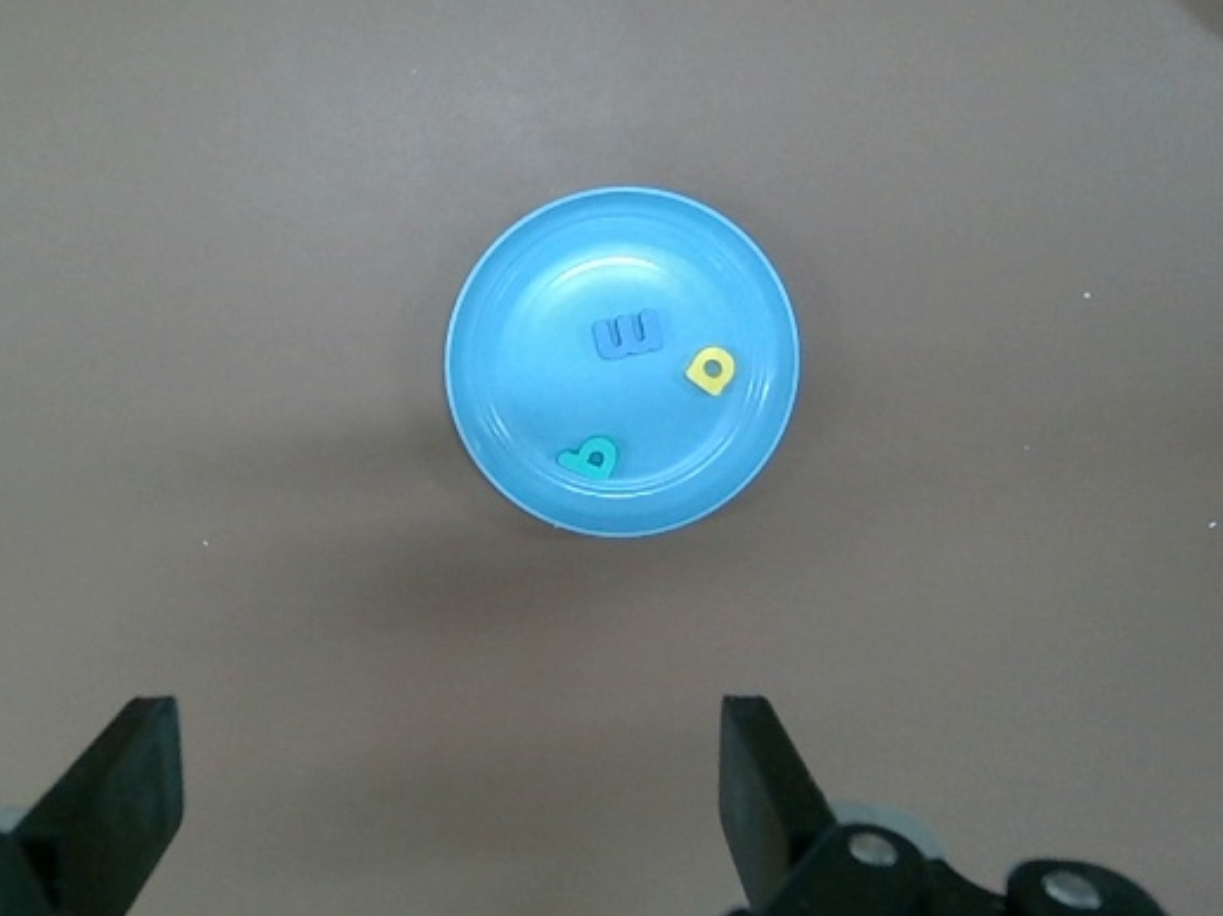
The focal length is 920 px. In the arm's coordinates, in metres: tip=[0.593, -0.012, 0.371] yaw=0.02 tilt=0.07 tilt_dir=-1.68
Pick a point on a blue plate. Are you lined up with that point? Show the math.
Blue plate: at (623, 342)
Where the gripper would land: (499, 377)
Error right in the image ≈ 0.071 m
Error up in the image ≈ 0.019 m
Image right, in the arm's axes = (cos(yaw), sin(yaw)) = (cos(0.02), sin(0.02)) = (1.000, 0.020)
Image up, in the arm's axes = (-sin(yaw), cos(yaw)) = (-0.020, 1.000)
Move = error right × image right + error up × image up = 0.071 × (1.000, 0.020) + 0.019 × (-0.020, 1.000) = (0.071, 0.020) m
New position = tip + move = (0.593, -0.012) + (0.071, 0.020) = (0.664, 0.008) m
Distance to move = √(0.071² + 0.020²) = 0.074 m
Lined up (within 0.02 m)? 0.074 ≥ 0.02, so no
